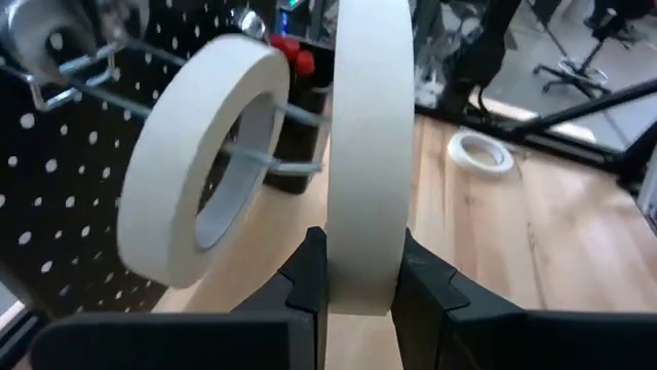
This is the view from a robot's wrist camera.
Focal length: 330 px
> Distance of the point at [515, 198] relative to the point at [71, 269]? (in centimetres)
approximately 58.5 centimeters
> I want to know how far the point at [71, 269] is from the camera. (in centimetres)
approximately 19.3 centimeters
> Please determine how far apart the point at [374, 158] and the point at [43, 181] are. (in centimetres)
approximately 16.7 centimeters
